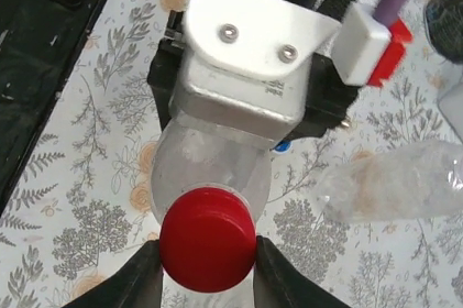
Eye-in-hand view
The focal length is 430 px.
Q1. If a horizontal line sweeps down the photo from its top edge, which would it touch first, the red cap seen at (208, 232) or the bottle seen at (430, 177)?
A1. the bottle

Q2. Towing the bottle seen at (430, 177) and the red cap seen at (208, 232) away from the lens together, is the red cap seen at (208, 232) the trailing one?
A2. yes

Q3. If a sensor reports each object's distance from the lens in meters, which reading would be lower, the red cap seen at (208, 232) or the bottle seen at (430, 177)?
A3. the red cap

